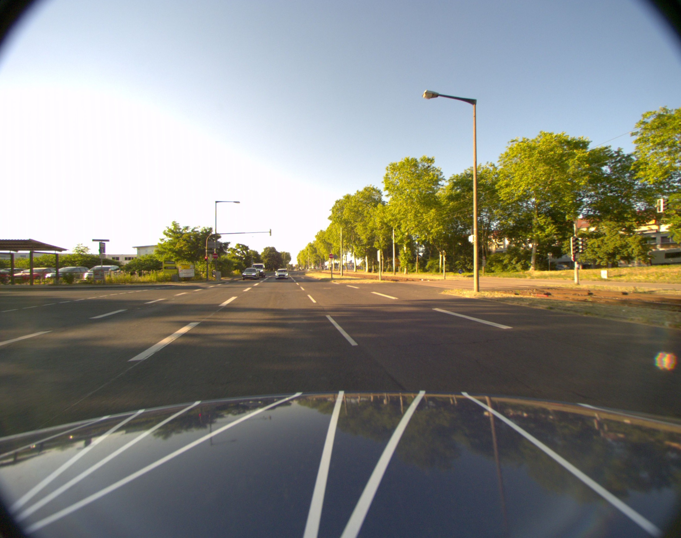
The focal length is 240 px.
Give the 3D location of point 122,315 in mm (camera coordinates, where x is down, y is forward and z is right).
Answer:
(1594, 8746, -8012)

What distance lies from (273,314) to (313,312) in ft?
4.77

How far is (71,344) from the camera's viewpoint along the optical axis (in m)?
5.44

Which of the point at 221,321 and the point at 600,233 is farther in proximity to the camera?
the point at 600,233

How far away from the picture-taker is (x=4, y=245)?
18.8m

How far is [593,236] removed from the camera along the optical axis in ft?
106

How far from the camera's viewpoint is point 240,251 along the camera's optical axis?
6254cm

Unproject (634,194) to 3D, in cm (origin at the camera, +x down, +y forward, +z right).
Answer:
(-1003, 3110, 3809)

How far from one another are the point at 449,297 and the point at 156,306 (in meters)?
13.8

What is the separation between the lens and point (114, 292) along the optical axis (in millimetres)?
16235

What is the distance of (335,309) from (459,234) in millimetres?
56253

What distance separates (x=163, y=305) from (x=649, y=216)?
57.0m

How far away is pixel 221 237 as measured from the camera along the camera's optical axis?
102 feet

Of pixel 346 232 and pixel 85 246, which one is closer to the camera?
pixel 85 246

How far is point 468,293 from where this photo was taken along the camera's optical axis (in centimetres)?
1324

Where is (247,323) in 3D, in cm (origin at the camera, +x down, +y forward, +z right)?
(157, 729, -287)

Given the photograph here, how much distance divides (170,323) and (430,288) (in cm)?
1551

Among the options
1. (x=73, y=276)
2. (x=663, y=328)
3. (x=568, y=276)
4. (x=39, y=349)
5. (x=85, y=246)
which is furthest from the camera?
(x=85, y=246)

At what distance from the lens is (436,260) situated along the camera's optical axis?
65.1 m

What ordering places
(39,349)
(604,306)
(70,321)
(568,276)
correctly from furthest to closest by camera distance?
(568,276) > (604,306) > (70,321) > (39,349)

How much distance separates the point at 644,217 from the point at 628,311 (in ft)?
130

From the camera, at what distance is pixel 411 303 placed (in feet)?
35.0

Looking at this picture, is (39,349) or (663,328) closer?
(39,349)
